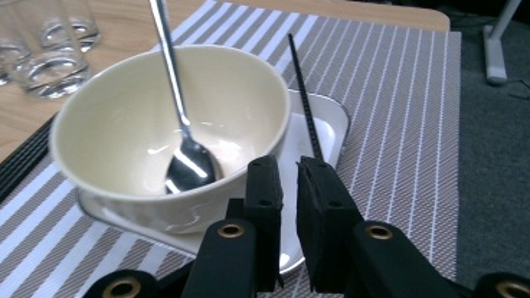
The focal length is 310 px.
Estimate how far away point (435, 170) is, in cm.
21.1
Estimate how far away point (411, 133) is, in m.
0.236
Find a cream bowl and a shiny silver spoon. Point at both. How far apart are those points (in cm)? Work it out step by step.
Cream bowl: pixel (136, 136), depth ≈ 20.7 cm
Shiny silver spoon: pixel (187, 163), depth ≈ 18.1 cm
Difference in the image plane ≈ 4.5 cm
Depth difference = 20.7 - 18.1 = 2.6 cm
Distance = sqrt(difference in the image plane^2 + depth difference^2) = sqrt(4.5^2 + 2.6^2) = 5.2 cm
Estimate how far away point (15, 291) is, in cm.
17.2
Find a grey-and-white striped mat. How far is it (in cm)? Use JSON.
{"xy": [396, 108], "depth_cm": 25.4}
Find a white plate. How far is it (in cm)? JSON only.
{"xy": [331, 133], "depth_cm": 23.5}
